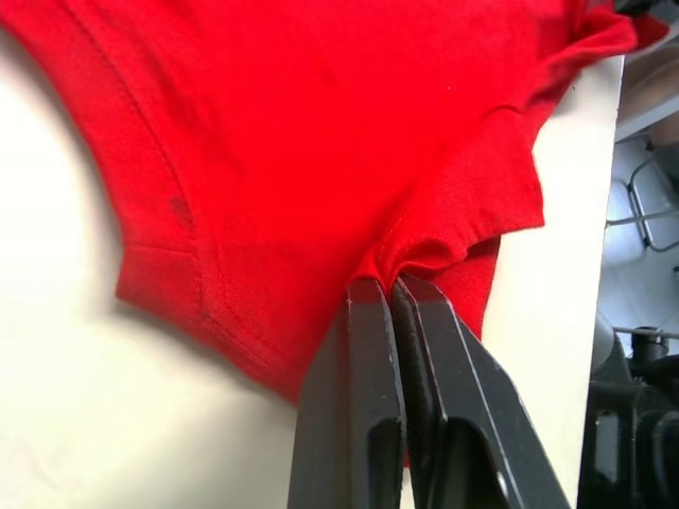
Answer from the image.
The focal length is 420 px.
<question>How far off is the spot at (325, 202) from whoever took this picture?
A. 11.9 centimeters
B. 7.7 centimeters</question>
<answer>A</answer>
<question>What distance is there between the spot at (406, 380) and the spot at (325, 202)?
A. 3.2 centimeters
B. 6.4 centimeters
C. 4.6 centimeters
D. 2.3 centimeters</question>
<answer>B</answer>
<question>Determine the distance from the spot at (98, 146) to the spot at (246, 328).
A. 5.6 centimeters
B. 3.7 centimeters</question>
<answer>A</answer>
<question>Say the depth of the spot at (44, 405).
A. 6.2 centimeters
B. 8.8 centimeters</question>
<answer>B</answer>
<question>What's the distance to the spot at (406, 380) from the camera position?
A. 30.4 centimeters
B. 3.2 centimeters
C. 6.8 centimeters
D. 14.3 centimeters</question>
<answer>C</answer>
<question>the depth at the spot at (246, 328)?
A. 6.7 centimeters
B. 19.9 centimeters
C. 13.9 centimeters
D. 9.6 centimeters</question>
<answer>D</answer>
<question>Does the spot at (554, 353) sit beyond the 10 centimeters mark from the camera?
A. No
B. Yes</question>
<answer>B</answer>
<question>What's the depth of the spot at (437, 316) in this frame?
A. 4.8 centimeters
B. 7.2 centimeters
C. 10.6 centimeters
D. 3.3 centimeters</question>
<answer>B</answer>
